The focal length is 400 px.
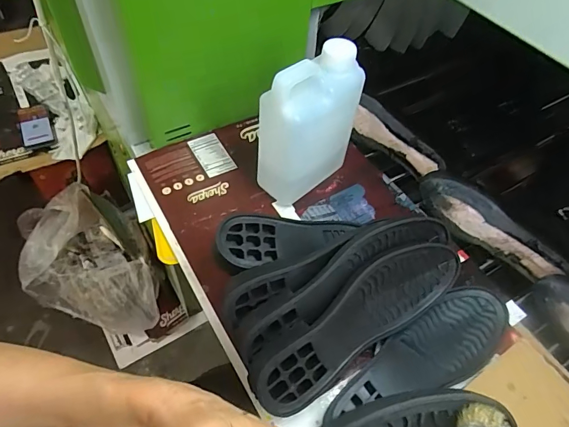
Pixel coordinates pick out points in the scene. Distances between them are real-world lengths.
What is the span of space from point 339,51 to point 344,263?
0.820 feet

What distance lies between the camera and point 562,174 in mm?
701

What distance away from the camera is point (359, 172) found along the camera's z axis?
0.616 meters

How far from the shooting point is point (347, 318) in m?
0.394

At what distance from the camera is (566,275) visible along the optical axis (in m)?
0.522

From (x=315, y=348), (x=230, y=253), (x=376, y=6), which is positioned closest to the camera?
(x=315, y=348)

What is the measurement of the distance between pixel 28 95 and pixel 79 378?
1.166 m

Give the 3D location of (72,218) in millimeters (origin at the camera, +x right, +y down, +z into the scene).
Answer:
(-554, 14, 1055)

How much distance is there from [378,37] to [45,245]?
3.079 feet

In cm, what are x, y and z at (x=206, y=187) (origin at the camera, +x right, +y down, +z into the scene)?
(-11.1, -3.8, 57.5)

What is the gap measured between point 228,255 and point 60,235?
31.91 inches

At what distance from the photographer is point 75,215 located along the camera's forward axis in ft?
3.490

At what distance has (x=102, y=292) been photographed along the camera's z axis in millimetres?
1024

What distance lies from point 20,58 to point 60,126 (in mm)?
320

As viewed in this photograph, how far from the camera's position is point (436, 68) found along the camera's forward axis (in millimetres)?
889

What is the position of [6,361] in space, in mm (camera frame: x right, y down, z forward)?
(-204, 109, 296)

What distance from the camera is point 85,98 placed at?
3.483ft

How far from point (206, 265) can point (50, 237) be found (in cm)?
74.4

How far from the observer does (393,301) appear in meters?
0.428

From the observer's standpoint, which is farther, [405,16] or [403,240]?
[405,16]

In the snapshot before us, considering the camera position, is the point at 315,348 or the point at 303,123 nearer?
the point at 315,348

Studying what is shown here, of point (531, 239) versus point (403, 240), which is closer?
point (403, 240)

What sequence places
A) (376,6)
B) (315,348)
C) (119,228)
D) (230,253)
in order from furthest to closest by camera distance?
(119,228)
(376,6)
(230,253)
(315,348)
